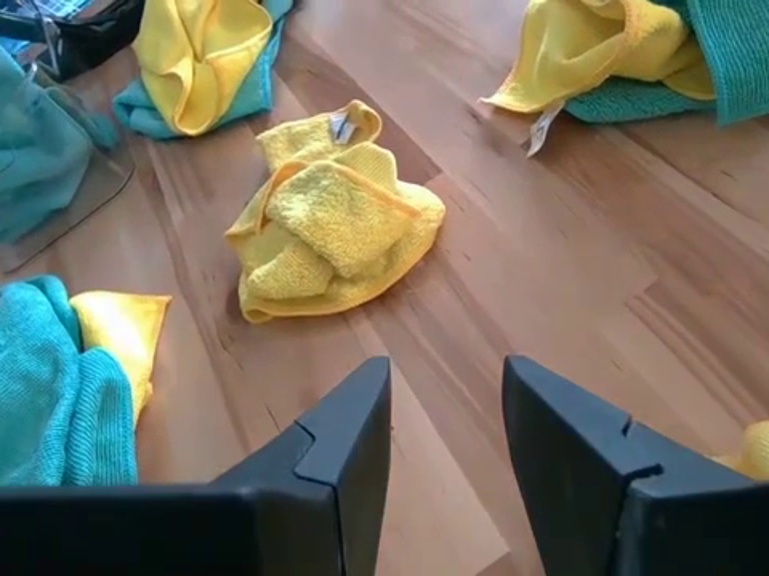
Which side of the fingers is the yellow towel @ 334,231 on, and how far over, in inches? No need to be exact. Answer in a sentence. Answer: Seen from the wrist camera, the yellow towel @ 334,231 is offset from the fingertips by 2in left.
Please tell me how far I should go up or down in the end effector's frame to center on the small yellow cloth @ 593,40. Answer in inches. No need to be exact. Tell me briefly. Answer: Shift 3in up.
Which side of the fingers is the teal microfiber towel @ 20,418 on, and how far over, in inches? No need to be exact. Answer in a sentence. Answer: Seen from the wrist camera, the teal microfiber towel @ 20,418 is offset from the fingertips by 8in left.
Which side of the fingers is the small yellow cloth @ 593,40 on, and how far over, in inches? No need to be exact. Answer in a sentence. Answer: Seen from the wrist camera, the small yellow cloth @ 593,40 is offset from the fingertips by 3in right.
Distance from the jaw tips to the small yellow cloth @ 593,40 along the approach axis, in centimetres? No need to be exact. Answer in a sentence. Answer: Measured along the approach axis, the fingertips are short of the small yellow cloth @ 593,40 by 21cm.
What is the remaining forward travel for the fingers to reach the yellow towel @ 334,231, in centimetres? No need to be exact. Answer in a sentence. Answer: Along where the gripper points, the separation between its tips and the yellow towel @ 334,231 is 17cm.
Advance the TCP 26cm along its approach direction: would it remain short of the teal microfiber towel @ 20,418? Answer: no
